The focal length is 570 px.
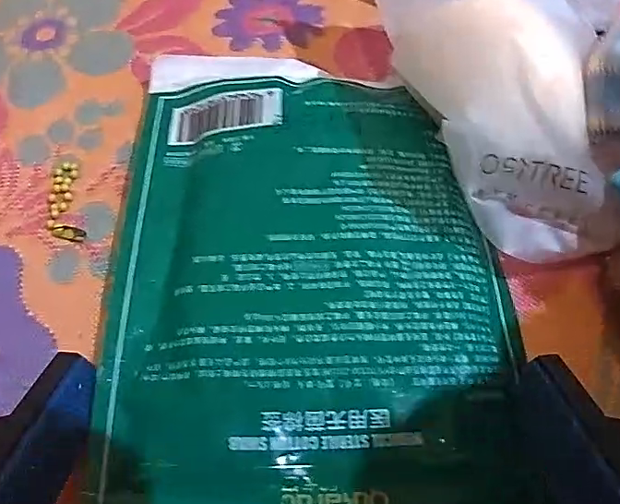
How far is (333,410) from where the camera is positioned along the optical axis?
0.350 ft

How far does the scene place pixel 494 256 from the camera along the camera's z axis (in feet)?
0.432

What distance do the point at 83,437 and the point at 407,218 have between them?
0.282 feet

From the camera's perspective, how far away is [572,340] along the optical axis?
0.418 ft

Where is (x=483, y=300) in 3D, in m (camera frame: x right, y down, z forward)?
(0.039, 0.011, 0.123)

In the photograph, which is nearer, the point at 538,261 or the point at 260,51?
the point at 538,261

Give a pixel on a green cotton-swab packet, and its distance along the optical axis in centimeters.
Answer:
[310, 307], 11.7 centimeters

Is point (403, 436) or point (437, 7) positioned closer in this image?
point (403, 436)

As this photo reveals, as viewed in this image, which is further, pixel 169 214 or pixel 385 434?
pixel 169 214

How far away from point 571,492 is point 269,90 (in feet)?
0.401

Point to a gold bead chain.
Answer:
(65, 201)

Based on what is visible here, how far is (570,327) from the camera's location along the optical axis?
0.425ft

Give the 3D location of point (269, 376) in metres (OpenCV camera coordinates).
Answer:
(-0.008, 0.024, 0.110)

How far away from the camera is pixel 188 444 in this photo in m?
0.104

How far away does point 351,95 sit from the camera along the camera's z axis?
15.0 centimetres

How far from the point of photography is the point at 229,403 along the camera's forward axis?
0.351 ft

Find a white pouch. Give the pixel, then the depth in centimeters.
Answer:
(504, 104), 11.5 centimeters

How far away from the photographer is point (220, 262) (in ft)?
0.404

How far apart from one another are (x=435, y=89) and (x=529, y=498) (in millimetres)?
91

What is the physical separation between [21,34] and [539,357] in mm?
197
